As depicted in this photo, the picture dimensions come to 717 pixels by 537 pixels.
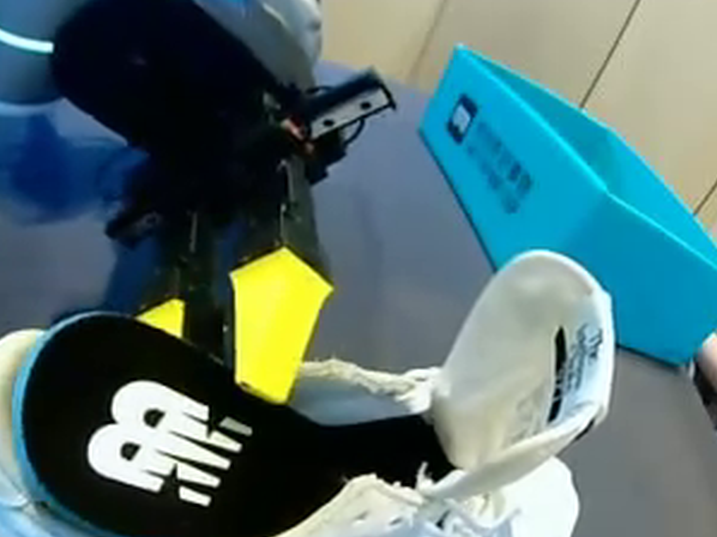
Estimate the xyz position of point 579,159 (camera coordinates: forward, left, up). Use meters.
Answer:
(0.402, -0.191, 0.102)

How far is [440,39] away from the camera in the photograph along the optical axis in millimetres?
2105

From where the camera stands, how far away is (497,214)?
49.6 cm

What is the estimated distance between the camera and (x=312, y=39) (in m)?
0.260

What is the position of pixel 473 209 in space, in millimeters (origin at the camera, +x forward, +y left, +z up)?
(541, -126, 67)

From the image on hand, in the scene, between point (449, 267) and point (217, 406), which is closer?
point (217, 406)

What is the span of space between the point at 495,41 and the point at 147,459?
240.0 centimetres

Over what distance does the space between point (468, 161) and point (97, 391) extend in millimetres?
519

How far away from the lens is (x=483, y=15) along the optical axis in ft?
6.677

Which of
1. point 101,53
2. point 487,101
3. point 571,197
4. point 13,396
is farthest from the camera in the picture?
point 487,101

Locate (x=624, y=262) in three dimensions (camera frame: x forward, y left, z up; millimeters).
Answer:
(416, -242, 20)

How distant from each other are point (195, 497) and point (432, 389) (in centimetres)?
9.6

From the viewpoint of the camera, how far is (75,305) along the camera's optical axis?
0.263m

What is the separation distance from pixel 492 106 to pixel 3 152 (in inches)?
19.11

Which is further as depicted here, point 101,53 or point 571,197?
point 571,197

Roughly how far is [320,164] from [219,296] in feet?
0.210

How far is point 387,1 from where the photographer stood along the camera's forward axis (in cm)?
196.5

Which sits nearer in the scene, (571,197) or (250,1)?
(250,1)

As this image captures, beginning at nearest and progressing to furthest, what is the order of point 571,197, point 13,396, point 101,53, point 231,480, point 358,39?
point 13,396 → point 231,480 → point 101,53 → point 571,197 → point 358,39

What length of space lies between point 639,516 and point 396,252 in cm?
29.7

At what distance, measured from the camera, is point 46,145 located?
38.1 cm

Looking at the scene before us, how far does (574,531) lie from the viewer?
0.944 ft

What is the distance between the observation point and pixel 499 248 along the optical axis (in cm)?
48.5
